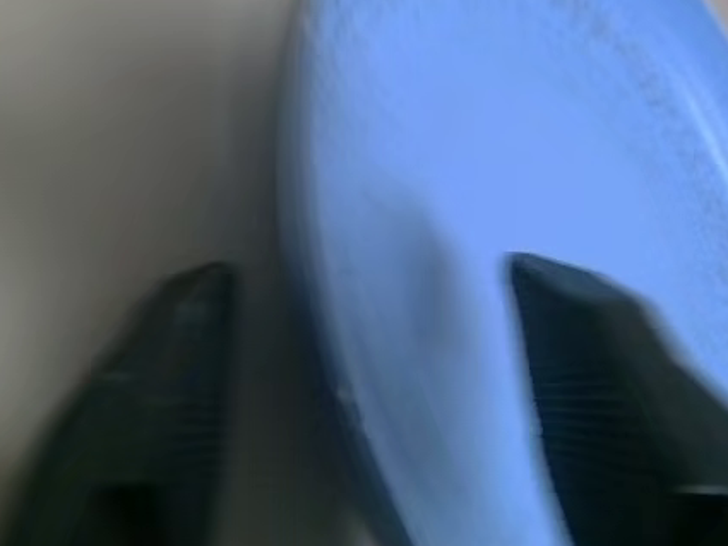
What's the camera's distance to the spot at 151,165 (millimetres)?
Roughly 99 millimetres.
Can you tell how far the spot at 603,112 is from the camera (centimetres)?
Roughly 20.1 centimetres.
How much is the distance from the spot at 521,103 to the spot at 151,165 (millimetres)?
Roughly 109 millimetres.
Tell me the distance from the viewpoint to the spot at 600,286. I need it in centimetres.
Roughly 9.1 centimetres.
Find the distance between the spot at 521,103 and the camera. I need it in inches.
Roughly 6.9 inches.
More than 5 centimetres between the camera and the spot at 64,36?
Yes.
